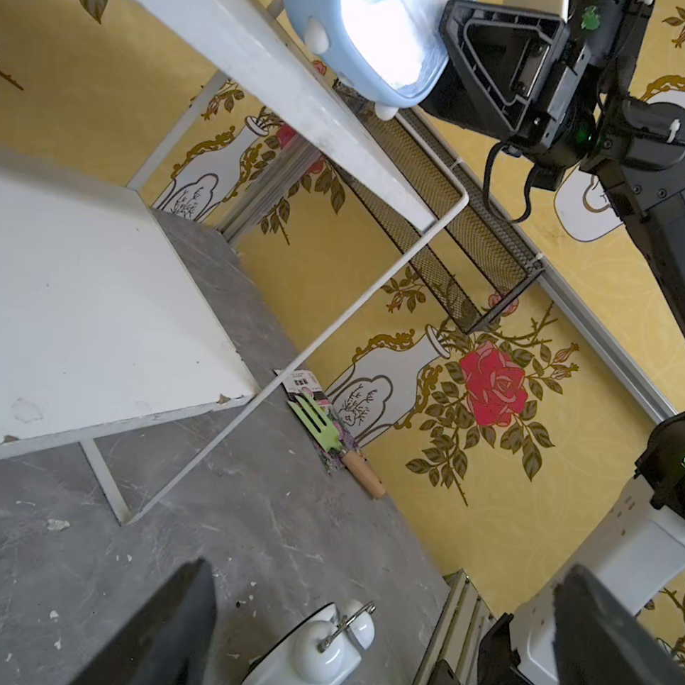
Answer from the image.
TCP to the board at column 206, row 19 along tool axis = 2.3 in
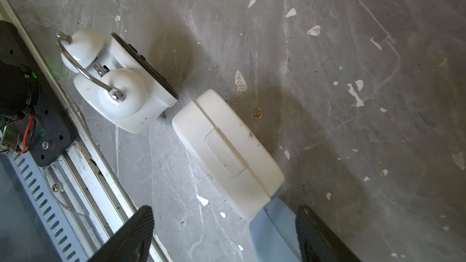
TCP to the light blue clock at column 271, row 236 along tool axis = 0.9 in
